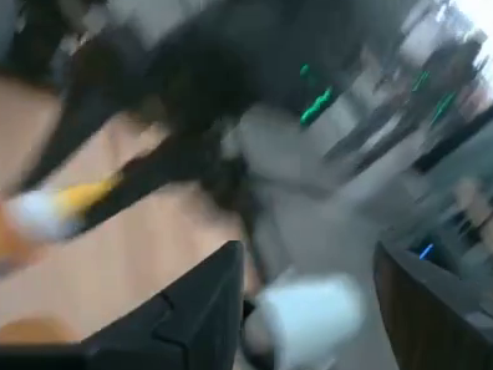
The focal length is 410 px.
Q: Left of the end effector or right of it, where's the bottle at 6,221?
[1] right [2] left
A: 2
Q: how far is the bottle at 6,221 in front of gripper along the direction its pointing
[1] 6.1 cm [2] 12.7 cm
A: 1
